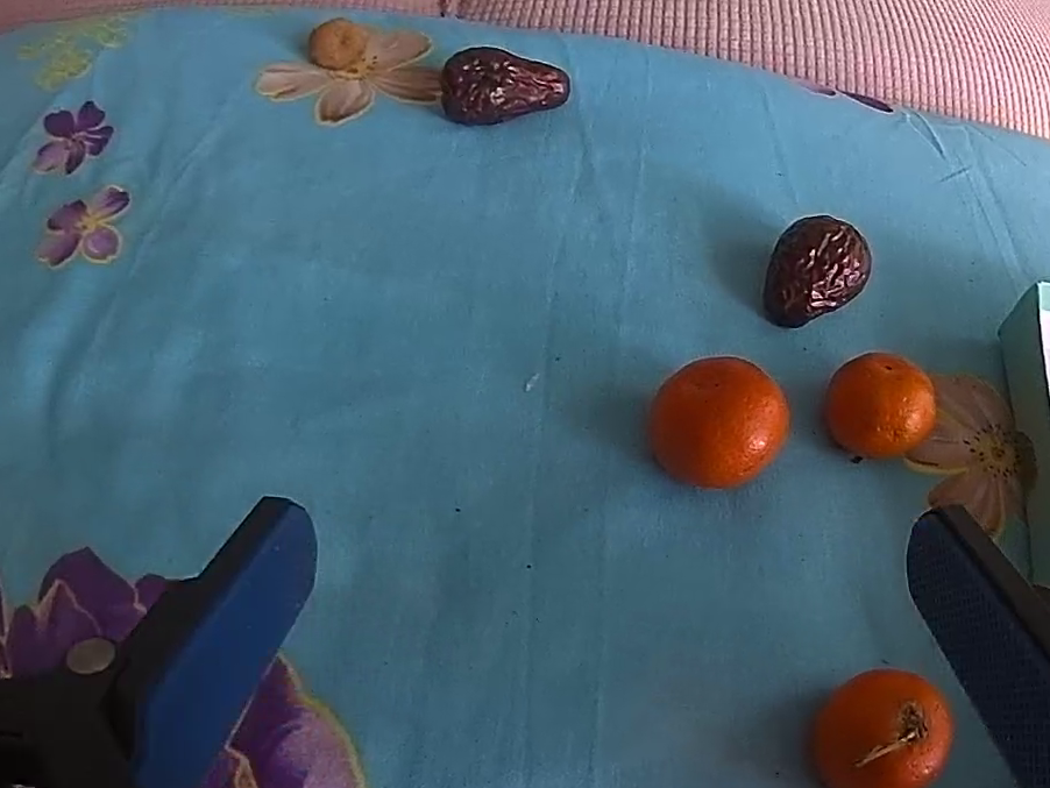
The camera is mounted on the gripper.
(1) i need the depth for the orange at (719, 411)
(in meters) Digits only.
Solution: 0.188
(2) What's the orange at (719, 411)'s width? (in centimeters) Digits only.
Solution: 3.9
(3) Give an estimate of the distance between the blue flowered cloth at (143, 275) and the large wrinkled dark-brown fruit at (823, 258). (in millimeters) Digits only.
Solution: 239
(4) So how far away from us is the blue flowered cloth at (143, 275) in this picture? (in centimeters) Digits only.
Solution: 21.4
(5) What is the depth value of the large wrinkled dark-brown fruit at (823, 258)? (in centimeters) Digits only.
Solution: 23.9
